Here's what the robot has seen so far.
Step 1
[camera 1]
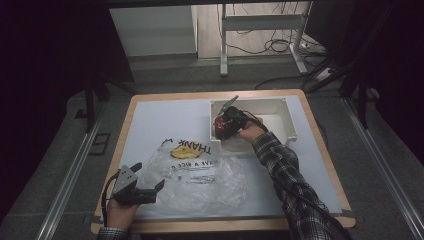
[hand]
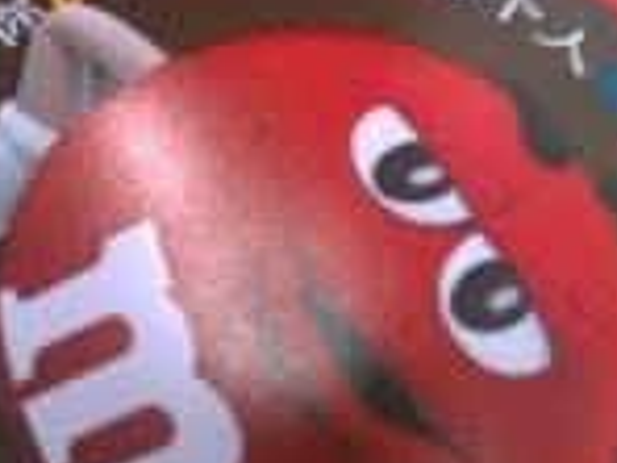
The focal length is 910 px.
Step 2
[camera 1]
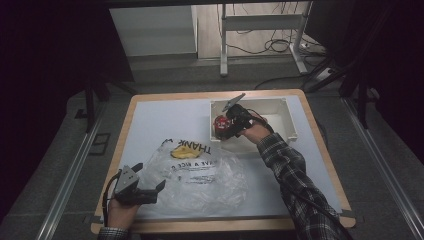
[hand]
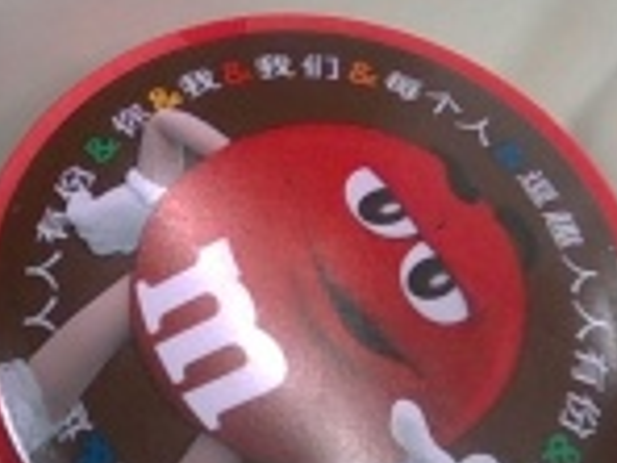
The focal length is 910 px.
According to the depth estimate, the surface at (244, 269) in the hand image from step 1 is 4.8 centimetres from the camera.
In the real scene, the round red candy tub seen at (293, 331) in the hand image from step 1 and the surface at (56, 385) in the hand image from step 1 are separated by 1.2 centimetres, point to point.
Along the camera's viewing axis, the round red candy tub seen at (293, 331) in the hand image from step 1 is 4.7 centimetres out.
